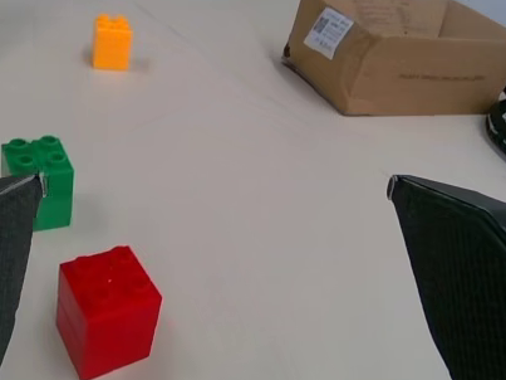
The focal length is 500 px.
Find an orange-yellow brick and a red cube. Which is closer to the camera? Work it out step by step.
Orange-yellow brick: at (113, 32), depth ≈ 42.8 cm
Red cube: at (108, 305), depth ≈ 18.6 cm
Depths: 18.6 < 42.8
Closer to the camera: red cube
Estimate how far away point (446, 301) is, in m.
0.080
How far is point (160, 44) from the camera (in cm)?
52.3
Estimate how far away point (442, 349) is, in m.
0.081
